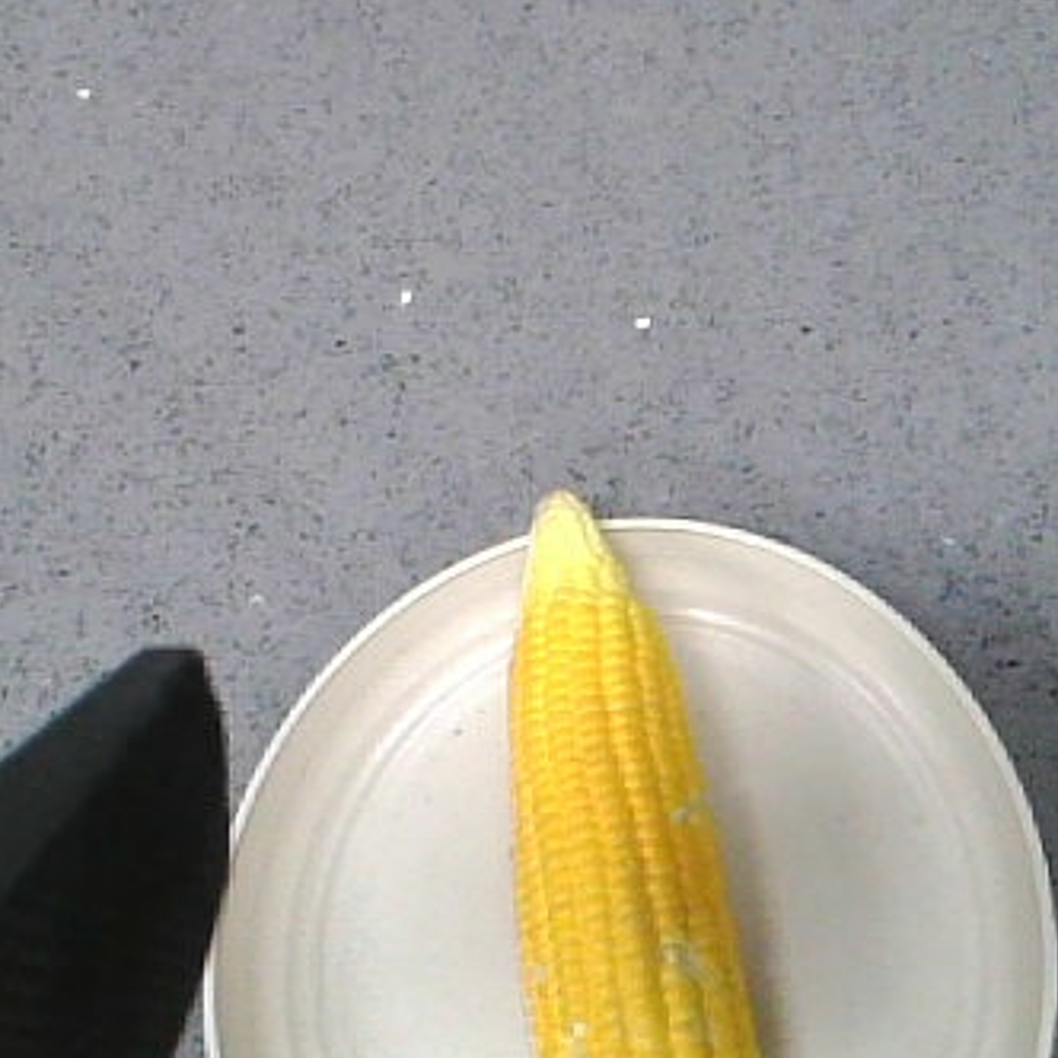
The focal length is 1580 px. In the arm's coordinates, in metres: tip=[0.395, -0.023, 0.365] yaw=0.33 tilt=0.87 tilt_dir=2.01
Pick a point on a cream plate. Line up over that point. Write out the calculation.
Cream plate: at (887, 865)
Spot straight below the gripper: (798, 1035)
Gap right in the image ≈ 0.022 m
Gap up in the image ≈ 0.037 m
Image right, in the arm's axes = (cos(yaw), sin(yaw)) = (cos(0.33), sin(0.33)) = (0.946, 0.324)
Image up, in the arm's axes = (-sin(yaw), cos(yaw)) = (-0.324, 0.946)
Move = gap right × image right + gap up × image up = 0.022 × (0.946, 0.324) + 0.037 × (-0.324, 0.946) = (0.009, 0.042) m
Target = tip + move = (0.395, -0.023) + (0.009, 0.042) = (0.404, 0.019) m
Distance to move = √(0.009² + 0.042²) = 0.043 m
Lined up already (within 0.02 m)? 0.043 ≥ 0.02, so no
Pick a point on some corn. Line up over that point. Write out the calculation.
Corn: at (632, 954)
Spot straight below the gripper: (798, 1035)
Gap right in the image ≈ -0.034 m
Gap up in the image ≈ 0.013 m
Image right, in the arm's axes = (cos(yaw), sin(yaw)) = (cos(0.33), sin(0.33)) = (0.946, 0.324)
Image up, in the arm's axes = (-sin(yaw), cos(yaw)) = (-0.324, 0.946)
Move = gap right × image right + gap up × image up = -0.034 × (0.946, 0.324) + 0.013 × (-0.324, 0.946) = (-0.036, 0.001) m
Target = tip + move = (0.395, -0.023) + (-0.036, 0.001) = (0.359, -0.022) m
Distance to move = √((-0.036)² + 0.001²) = 0.036 m
Lined up already (within 0.02 m)? 0.036 ≥ 0.02, so no
